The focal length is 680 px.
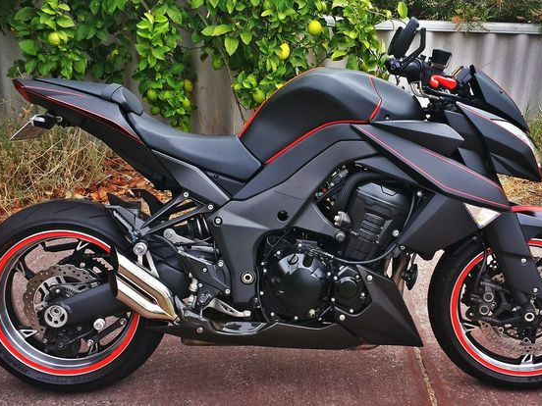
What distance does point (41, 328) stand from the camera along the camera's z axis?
289 cm

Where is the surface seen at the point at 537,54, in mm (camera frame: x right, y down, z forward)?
(2275, -1270, 5761)

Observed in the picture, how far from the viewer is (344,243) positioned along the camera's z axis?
106 inches

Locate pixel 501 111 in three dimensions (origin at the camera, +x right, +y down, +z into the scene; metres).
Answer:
(0.89, -0.35, 2.61)

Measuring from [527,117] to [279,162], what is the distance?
12.9ft

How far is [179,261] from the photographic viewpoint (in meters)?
2.75

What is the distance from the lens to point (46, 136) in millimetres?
5052

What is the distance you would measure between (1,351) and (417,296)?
7.13ft

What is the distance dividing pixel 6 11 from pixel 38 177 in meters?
1.29

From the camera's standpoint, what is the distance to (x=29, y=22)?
4921 millimetres

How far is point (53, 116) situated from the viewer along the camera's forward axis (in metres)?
2.70

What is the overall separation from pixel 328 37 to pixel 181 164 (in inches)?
101

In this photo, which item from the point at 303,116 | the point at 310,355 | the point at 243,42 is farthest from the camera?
the point at 243,42

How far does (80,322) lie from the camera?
2.81 metres

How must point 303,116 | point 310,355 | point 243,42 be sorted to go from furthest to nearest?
point 243,42 > point 310,355 > point 303,116

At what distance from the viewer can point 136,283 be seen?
2.68m

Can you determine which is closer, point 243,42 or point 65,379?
point 65,379

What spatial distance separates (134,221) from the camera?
2744 millimetres

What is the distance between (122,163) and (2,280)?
9.06 feet

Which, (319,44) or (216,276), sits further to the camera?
(319,44)

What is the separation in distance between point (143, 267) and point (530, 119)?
4273mm

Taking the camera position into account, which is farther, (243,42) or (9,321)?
(243,42)

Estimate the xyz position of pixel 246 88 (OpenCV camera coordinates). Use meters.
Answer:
(-0.17, -0.80, 4.81)
